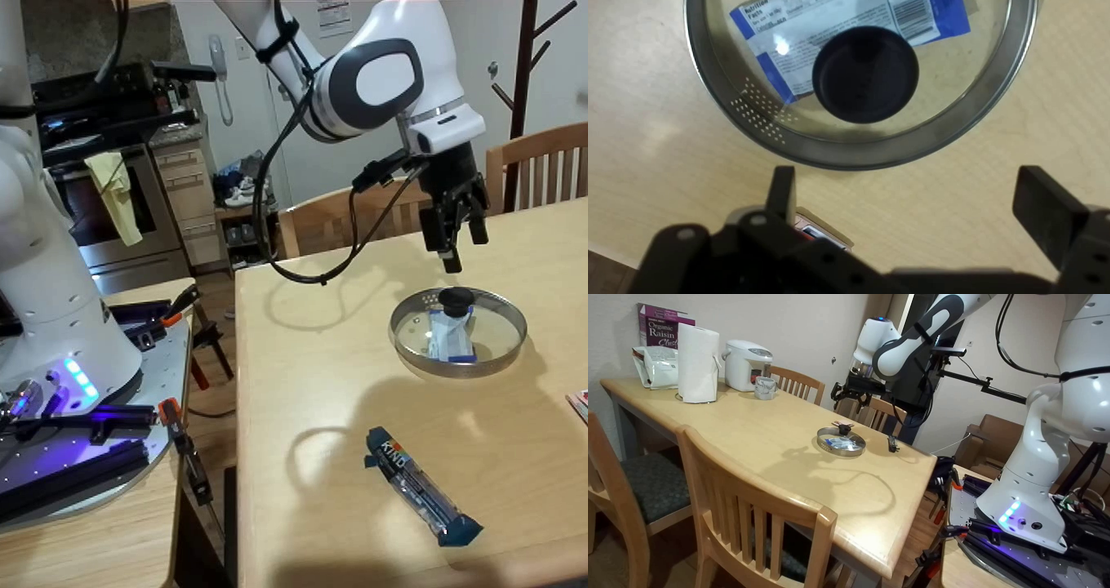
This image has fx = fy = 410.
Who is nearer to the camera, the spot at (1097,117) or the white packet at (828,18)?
It's the white packet at (828,18).
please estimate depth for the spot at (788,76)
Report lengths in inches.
Roughly 10.7 inches.
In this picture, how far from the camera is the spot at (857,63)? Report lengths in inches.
Roughly 7.6 inches.
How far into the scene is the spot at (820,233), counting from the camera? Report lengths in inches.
Roughly 15.3 inches from the viewpoint.
